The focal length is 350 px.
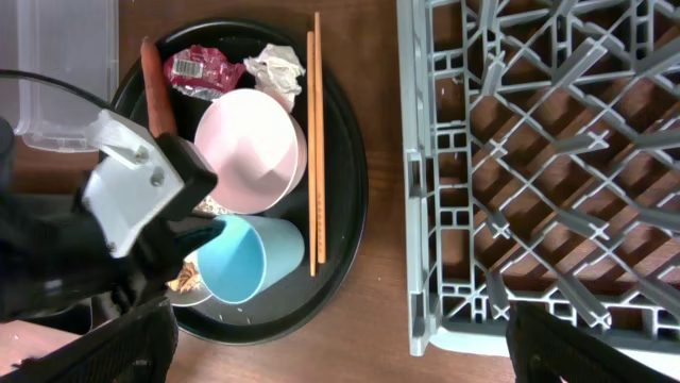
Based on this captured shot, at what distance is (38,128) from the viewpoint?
51.5 centimetres

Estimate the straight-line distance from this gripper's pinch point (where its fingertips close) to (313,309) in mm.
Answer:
281

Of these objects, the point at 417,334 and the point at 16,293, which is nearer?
the point at 16,293

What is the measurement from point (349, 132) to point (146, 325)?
0.948 ft

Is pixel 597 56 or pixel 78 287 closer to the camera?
pixel 78 287

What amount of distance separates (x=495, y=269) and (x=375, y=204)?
124 mm

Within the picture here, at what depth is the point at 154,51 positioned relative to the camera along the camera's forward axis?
1.311ft

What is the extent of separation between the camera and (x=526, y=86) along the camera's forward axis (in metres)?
0.28

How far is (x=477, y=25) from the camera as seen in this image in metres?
0.29

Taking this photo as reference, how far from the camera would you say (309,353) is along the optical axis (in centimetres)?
38.2

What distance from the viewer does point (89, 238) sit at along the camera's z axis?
8.29 inches

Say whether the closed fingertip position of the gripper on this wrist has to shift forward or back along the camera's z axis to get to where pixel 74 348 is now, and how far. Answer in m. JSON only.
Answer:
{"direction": "back", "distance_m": 0.031}

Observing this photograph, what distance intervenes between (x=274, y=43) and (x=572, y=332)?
36.8cm

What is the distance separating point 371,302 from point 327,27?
29.0 cm

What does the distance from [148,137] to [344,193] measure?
0.20 m

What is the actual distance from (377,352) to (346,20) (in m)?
0.34

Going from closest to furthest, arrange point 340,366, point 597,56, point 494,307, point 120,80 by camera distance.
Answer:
point 597,56 → point 494,307 → point 340,366 → point 120,80

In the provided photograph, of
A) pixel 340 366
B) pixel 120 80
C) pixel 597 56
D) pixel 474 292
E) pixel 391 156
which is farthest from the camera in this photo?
pixel 120 80

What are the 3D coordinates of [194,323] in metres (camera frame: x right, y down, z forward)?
(-0.174, 0.163, 0.420)

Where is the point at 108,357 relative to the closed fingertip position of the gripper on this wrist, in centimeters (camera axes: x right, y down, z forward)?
(-4.6, -0.1, -2.6)

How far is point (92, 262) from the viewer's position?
0.21 meters

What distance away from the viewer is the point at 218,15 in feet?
1.33

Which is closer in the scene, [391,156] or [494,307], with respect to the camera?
[494,307]

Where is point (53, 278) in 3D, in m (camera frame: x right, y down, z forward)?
(-0.160, 0.050, 0.192)

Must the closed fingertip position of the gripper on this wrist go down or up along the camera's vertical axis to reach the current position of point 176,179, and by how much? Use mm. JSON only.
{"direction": "up", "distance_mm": 41}

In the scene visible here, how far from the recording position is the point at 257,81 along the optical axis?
36.1 cm

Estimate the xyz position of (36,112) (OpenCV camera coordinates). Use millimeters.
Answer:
(-454, -118, 516)
